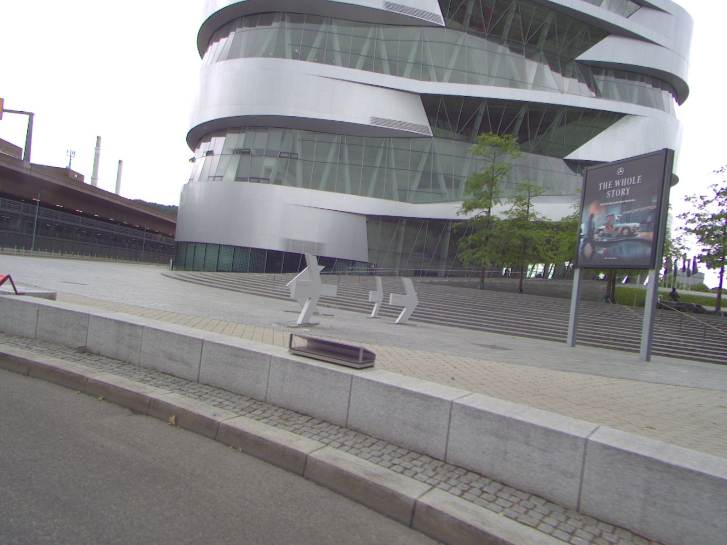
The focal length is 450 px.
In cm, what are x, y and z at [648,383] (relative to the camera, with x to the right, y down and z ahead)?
(558, 209, 873)

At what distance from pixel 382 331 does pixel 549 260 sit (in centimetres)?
2963

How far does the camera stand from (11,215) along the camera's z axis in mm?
58718

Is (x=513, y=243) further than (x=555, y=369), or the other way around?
(x=513, y=243)

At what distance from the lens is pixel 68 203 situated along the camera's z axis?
7550cm

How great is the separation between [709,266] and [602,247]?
2248cm

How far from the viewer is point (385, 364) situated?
295 inches

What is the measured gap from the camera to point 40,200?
69.0m

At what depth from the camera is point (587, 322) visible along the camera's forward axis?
23110mm

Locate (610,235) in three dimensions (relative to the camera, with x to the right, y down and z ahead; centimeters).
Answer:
(850, -123, 1547)

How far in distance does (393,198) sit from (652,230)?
43681 millimetres

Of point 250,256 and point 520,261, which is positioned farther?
point 250,256

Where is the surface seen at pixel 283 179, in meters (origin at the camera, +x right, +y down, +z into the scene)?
(-9.87, -11.05, 55.59)

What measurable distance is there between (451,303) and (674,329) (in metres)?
11.4

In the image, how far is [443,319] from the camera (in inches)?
858

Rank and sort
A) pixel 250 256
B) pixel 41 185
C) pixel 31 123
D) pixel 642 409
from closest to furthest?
pixel 642 409 < pixel 250 256 < pixel 31 123 < pixel 41 185

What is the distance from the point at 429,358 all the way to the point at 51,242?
73.1 m

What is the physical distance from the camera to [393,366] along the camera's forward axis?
7505 millimetres

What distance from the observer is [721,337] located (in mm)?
21908

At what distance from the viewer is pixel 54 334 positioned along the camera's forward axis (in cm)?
612

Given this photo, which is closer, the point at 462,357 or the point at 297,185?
the point at 462,357

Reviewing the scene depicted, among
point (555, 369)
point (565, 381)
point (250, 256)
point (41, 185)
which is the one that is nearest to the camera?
point (565, 381)

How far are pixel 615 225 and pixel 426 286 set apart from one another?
2192cm
